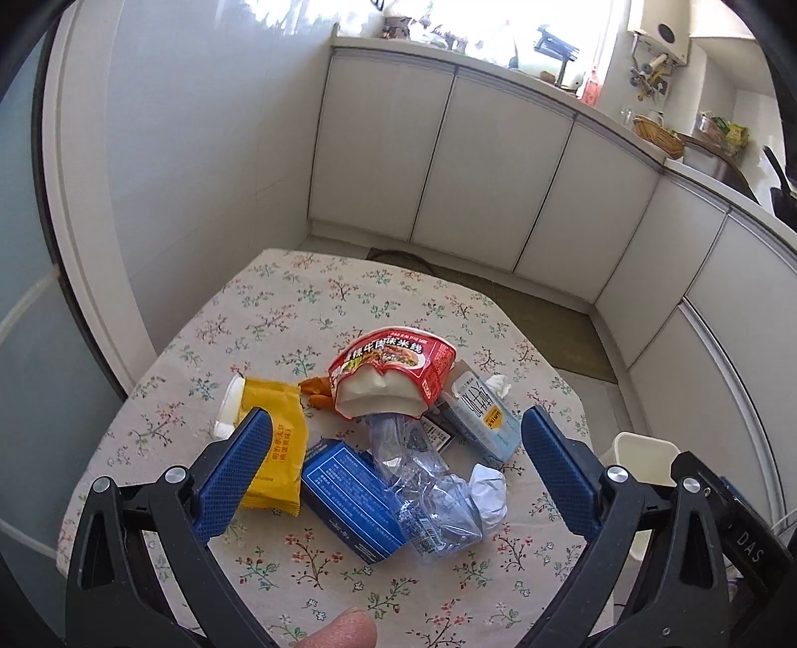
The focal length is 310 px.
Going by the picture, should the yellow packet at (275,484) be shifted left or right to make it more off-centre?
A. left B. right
A
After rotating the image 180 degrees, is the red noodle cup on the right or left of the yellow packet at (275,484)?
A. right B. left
B
